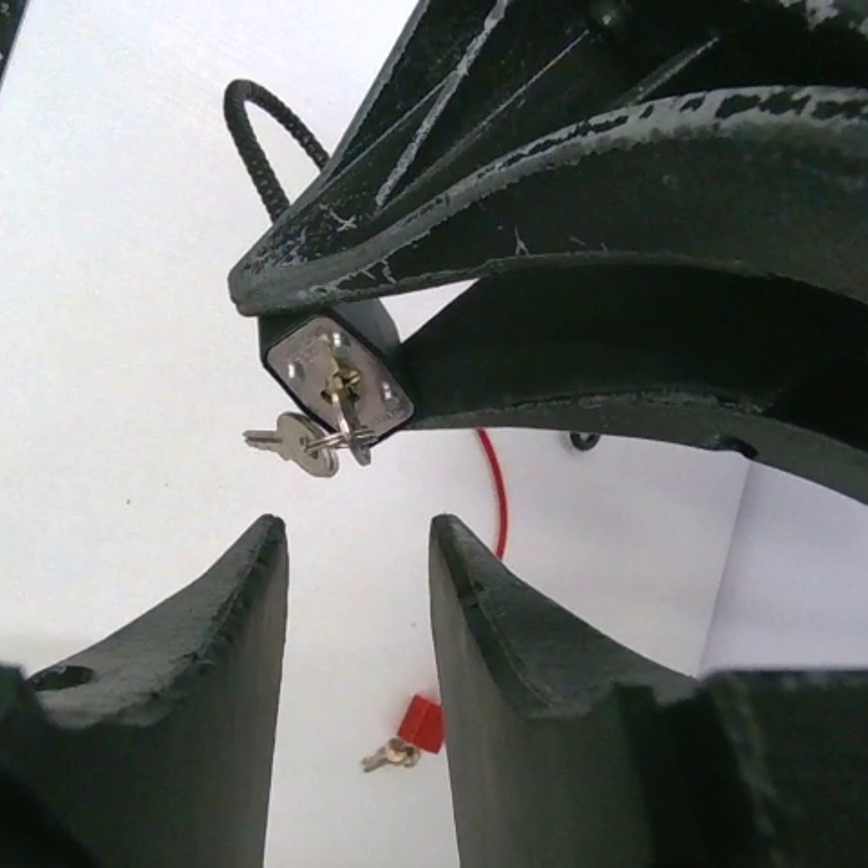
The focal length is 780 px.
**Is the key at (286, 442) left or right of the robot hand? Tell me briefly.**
Left, judging by the image.

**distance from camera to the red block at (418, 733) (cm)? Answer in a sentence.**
I'd estimate 52.8cm.

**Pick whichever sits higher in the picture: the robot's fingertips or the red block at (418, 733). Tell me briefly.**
The robot's fingertips are higher in the picture.

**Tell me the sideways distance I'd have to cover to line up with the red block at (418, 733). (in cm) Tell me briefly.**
Should be 4.1cm to the right.

